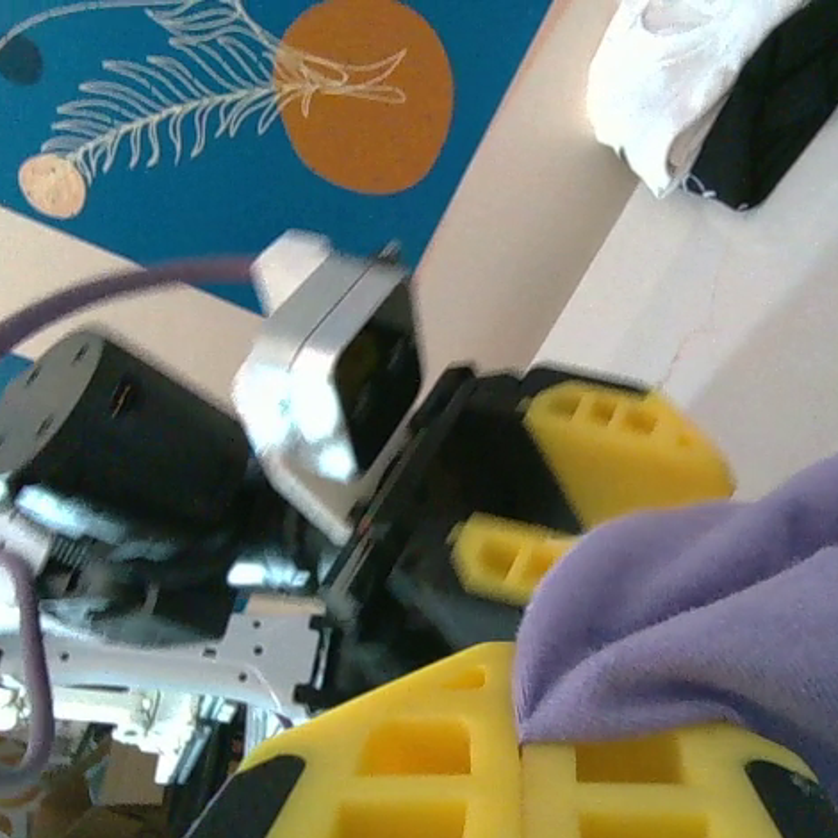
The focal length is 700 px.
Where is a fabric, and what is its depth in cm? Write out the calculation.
Pixel: (806, 66)
Endpoints: (749, 63), (826, 118)
Apparent size = sqrt((826 - 749)^2 + (118 - 63)^2) = 95 px
True size ≈ 6.1 cm
Distance = focal length * true size / apparent size = 700 * 6.1 / 95 = 44.9 cm
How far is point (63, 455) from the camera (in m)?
0.193
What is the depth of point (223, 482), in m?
0.229
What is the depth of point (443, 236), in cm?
69.0
